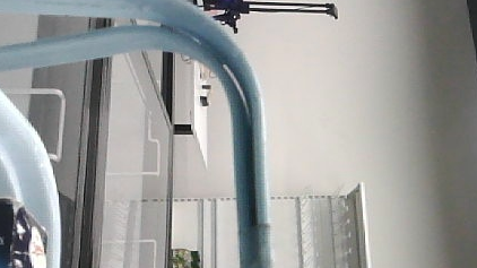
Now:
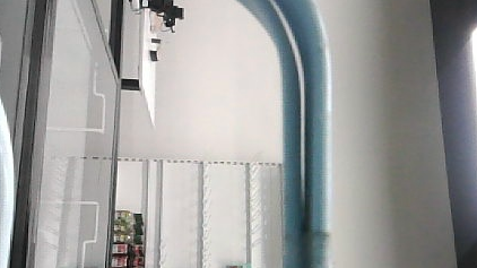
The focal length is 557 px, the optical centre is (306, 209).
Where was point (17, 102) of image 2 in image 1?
[79, 152]
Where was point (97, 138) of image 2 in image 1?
[153, 181]
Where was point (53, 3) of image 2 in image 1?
[109, 61]
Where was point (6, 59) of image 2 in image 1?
[68, 114]
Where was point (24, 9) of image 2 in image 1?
[84, 69]
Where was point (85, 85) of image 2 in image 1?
[140, 132]
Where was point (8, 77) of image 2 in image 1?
[71, 130]
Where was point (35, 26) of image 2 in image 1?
[94, 83]
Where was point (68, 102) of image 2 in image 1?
[125, 149]
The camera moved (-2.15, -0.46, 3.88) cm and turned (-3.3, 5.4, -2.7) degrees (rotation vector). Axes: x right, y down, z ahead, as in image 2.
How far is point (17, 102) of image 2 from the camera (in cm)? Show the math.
Same point in image 1: (79, 152)
Lens distortion: small
With the camera's turn undone = (79, 152) rotated by (3.3, -5.4, 2.7) degrees = (17, 104)
Parallax in y = 104 - 102 = 2 px, too small to triangulate
Depth by eye ≈ 82.2 cm
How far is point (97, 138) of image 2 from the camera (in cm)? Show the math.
Same point in image 1: (153, 181)
Lens distortion: small
With the camera's turn undone = (153, 181) rotated by (3.3, -5.4, 2.7) degrees = (96, 139)
Parallax in x = 96 - 97 = -1 px, too small to triangulate
Depth by eye ≈ 144.0 cm
